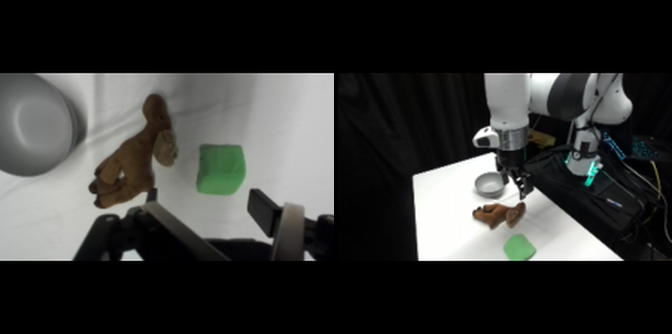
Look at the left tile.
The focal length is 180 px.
<question>Ignore everything else; how wide is the green triangle at [221, 169]? Measure in centimetres. No need to be exact.</question>
<answer>Roughly 8 centimetres</answer>
<question>Now find how far the green triangle at [221, 169] is from the grey bowl at [33, 123]. Measure in centimetres. No need to be exact.</question>
<answer>Roughly 36 centimetres</answer>
